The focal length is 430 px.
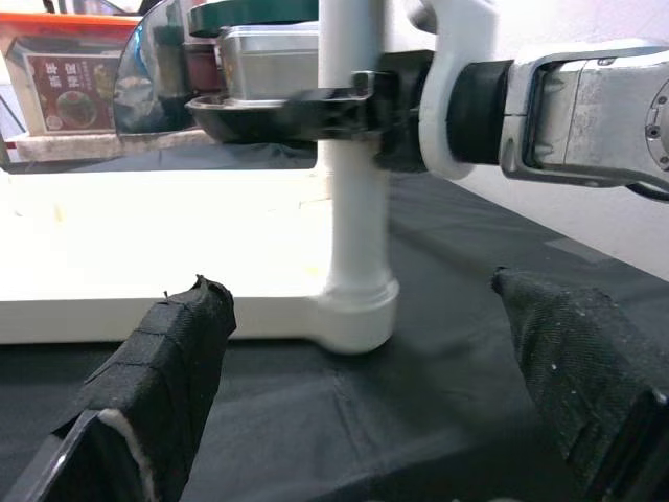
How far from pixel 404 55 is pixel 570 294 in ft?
0.52

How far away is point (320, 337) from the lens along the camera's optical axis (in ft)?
0.94

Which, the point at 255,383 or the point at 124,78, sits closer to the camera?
the point at 255,383

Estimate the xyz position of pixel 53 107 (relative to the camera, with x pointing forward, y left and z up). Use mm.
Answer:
(1061, 712, 357)

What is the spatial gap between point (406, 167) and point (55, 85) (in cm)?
115.5

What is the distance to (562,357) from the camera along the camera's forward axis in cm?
7.9

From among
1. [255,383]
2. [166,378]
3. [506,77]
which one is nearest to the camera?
[166,378]

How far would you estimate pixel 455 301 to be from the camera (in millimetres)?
348

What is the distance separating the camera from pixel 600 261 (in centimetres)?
42.5

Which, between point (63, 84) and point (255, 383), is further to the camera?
point (63, 84)

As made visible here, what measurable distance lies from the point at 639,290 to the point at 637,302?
0.090ft

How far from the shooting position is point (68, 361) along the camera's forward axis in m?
0.28

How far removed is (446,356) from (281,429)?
0.392 feet

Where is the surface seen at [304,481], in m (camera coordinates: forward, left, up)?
(0.200, 0.016, -0.108)

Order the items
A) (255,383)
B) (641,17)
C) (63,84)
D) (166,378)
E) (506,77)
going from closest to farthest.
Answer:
(166,378) < (506,77) < (255,383) < (641,17) < (63,84)

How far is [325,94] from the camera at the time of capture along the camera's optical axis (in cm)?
20.7

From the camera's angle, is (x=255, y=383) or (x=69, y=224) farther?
(x=69, y=224)

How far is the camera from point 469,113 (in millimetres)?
186

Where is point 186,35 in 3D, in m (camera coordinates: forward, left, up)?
(1.122, 0.403, 0.567)

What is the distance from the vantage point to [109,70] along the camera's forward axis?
1061 mm

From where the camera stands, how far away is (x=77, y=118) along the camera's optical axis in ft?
3.56

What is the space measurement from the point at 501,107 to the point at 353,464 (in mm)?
178

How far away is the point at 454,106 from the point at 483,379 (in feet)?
0.54
